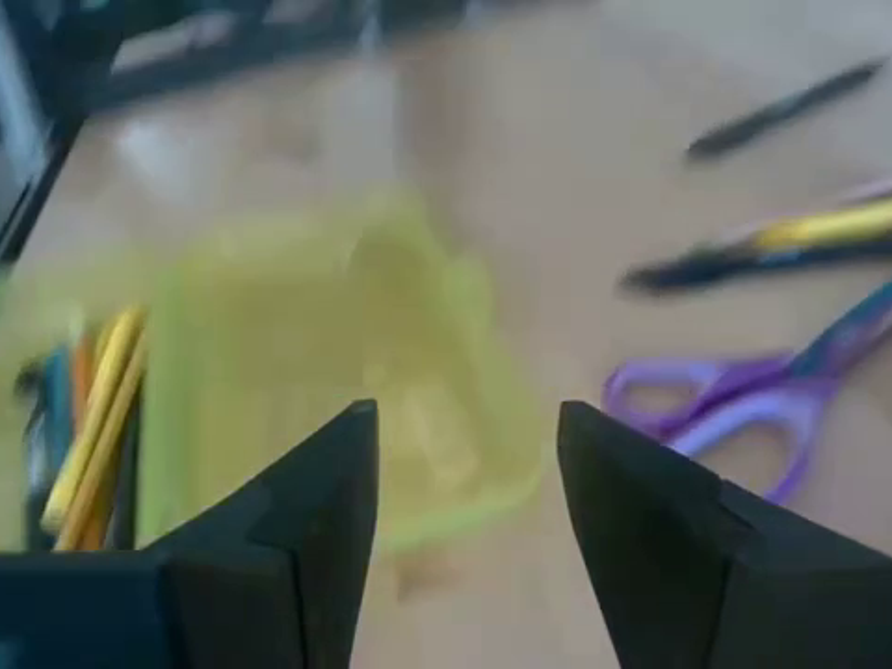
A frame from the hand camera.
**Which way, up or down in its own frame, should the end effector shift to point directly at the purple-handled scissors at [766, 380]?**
The gripper should go down.

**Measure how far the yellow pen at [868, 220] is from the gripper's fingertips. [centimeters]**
Roughly 27.3 cm.

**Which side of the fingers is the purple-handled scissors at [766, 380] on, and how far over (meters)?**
Best guess: 0.124 m to the right.

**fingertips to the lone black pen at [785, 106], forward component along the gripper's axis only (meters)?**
Roughly 0.306 m ahead of the tips.

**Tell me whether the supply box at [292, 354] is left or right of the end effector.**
It's left for the supply box at [292, 354].

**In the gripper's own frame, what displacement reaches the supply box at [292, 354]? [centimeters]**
Measured from the fingertips in the end effector's frame, the supply box at [292, 354] lies 7.6 cm to the left, 6.0 cm down and 18.5 cm forward.

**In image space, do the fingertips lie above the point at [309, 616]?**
Yes.

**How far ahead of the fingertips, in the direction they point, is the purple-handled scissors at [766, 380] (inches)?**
That'd be 4.6 in.

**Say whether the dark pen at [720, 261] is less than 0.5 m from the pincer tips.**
Yes.

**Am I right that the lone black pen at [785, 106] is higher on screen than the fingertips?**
Yes.

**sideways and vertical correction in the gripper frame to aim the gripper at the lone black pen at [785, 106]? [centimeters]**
The gripper should go 21.8 cm to the right and 5.8 cm up.

